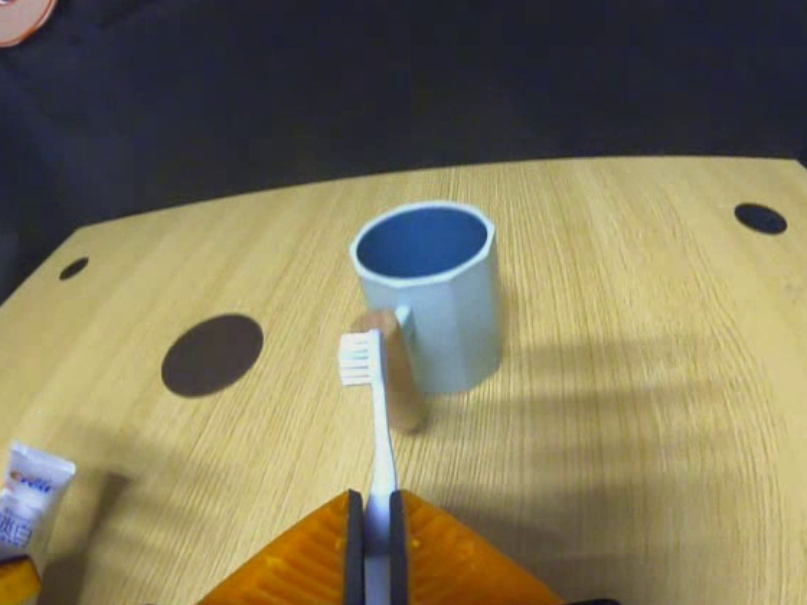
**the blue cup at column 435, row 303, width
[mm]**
71 mm

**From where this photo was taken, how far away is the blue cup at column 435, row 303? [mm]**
233 mm

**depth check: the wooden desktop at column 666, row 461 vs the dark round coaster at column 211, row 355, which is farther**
the dark round coaster

